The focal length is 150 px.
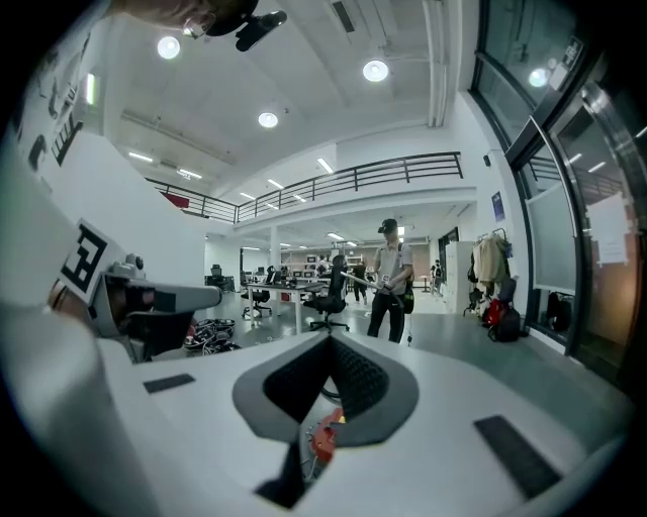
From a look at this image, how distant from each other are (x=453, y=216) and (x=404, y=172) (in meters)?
2.196

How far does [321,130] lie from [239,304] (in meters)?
5.829

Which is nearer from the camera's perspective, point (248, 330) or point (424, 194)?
point (248, 330)

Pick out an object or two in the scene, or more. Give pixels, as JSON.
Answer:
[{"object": "red vacuum", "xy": [321, 440]}]

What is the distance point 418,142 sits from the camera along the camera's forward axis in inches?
124.00

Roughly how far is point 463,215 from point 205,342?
5.899 m

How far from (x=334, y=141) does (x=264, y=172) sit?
3.244m

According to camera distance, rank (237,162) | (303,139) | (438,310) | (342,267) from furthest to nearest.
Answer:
(237,162) > (303,139) > (438,310) > (342,267)

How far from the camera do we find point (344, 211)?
12.191ft

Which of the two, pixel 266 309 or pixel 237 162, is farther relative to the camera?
pixel 237 162

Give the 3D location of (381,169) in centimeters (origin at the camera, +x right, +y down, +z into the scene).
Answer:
(134.9, -224.6, 350.4)

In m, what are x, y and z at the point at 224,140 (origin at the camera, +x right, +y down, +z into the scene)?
(-3.904, -4.314, 4.203)

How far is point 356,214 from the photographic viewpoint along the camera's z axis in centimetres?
394.5

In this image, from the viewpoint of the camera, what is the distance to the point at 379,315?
175.8cm

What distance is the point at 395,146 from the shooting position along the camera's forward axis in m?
3.419

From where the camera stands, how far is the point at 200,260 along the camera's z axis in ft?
11.190

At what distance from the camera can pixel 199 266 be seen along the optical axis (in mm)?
3384

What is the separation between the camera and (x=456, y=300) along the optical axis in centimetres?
282.7
